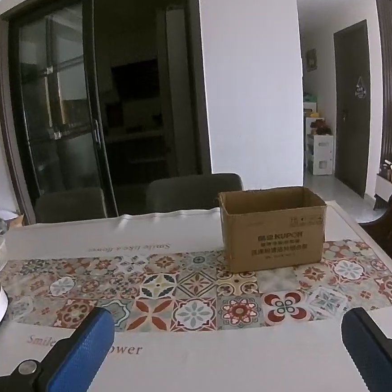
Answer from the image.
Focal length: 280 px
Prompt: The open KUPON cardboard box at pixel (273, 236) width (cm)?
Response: I'd say 23.3 cm.

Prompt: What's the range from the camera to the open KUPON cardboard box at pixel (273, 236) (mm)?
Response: It's about 599 mm away.

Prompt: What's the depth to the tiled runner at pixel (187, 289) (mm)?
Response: I'd estimate 600 mm.

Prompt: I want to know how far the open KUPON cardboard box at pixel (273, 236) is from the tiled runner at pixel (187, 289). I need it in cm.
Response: Close to 22.4 cm.

